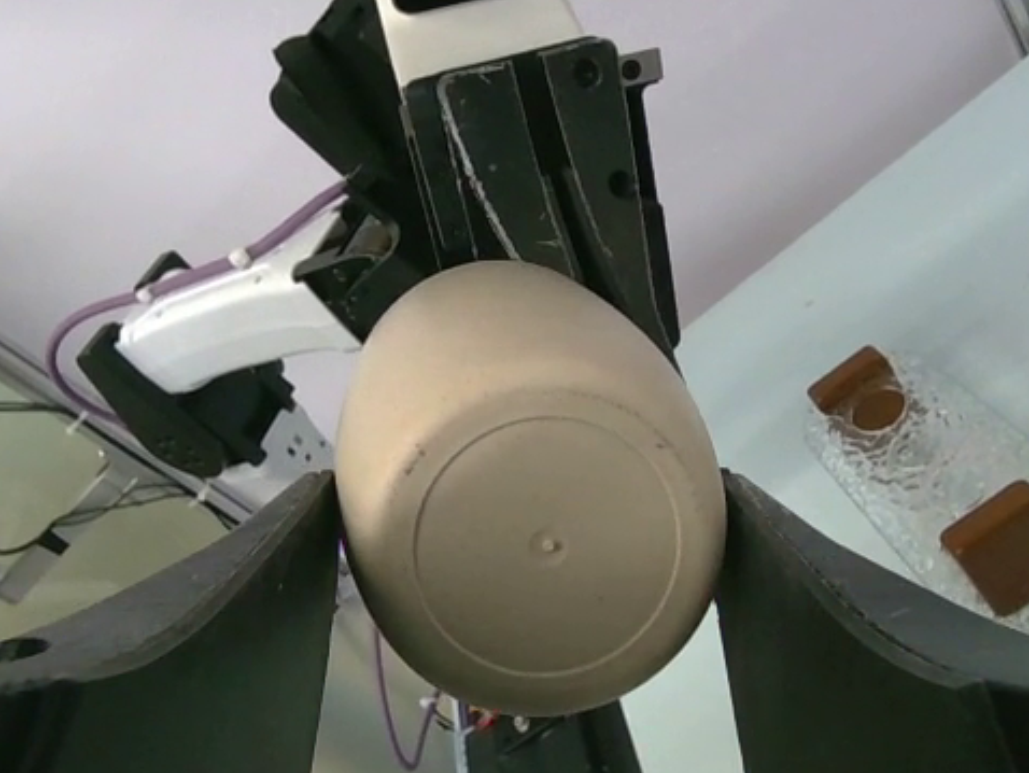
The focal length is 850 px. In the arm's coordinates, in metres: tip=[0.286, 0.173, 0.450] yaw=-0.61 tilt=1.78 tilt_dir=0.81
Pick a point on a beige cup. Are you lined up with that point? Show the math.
Beige cup: at (530, 483)
Where the gripper would land if lowered straight down: (530, 481)
Gap right in the image: about 0.014 m
Gap up in the image: about -0.025 m
Image right, in the arm's axes = (cos(yaw), sin(yaw)) = (cos(-0.61), sin(-0.61)) = (0.820, -0.573)
Image up, in the arm's axes = (-sin(yaw), cos(yaw)) = (0.573, 0.820)
Move = gap right * image right + gap up * image up = 0.014 * (0.820, -0.573) + (-0.025) * (0.573, 0.820) = (-0.003, -0.029) m
Target = tip + move = (0.286, 0.173) + (-0.003, -0.029) = (0.283, 0.144) m
Distance to move = sqrt((-0.003)^2 + (-0.029)^2) = 0.029 m
Lined up (within 0.02 m)? 0.029 >= 0.02, so no
